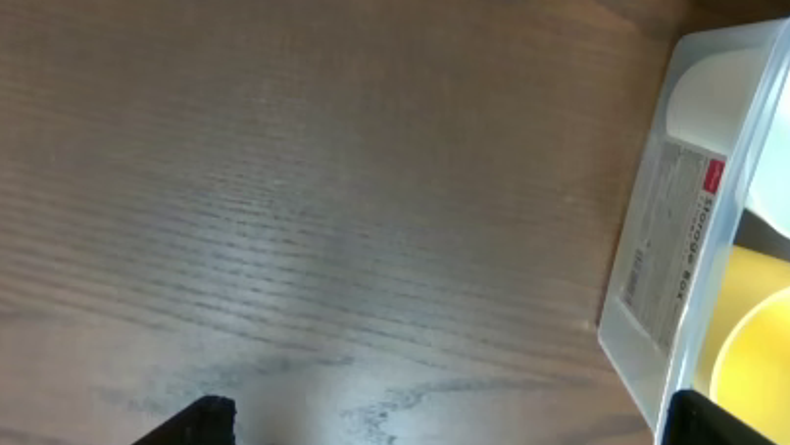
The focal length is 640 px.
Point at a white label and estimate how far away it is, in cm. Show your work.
Position in the image: (681, 183)
Edges: (640, 323), (692, 147)
Size in the image = √((692 - 640)² + (323 - 147)²) = 184 px
Real size ≈ 7.8 cm
Depth = focal length × real size / size in the image = 640 × 7.8 / 184 = 27.1 cm
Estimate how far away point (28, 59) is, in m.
0.27
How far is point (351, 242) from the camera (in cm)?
30.3
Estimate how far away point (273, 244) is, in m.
0.30
